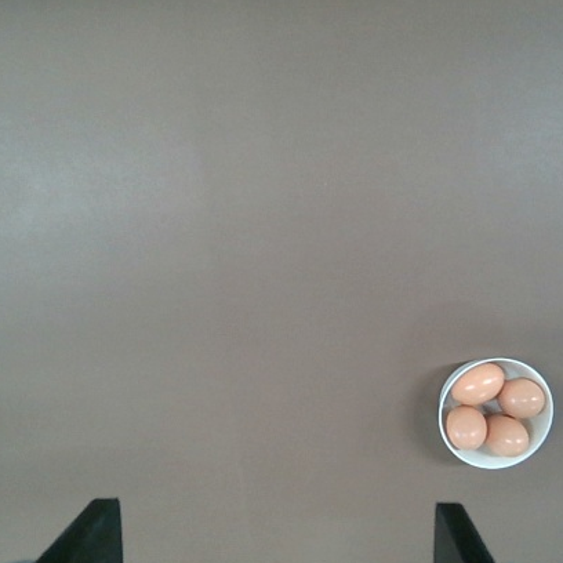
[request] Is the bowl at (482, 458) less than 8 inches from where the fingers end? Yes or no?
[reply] No
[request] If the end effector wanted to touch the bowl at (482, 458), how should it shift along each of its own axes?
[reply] 7.3 inches to the right; 5.1 inches down; 14.9 inches forward
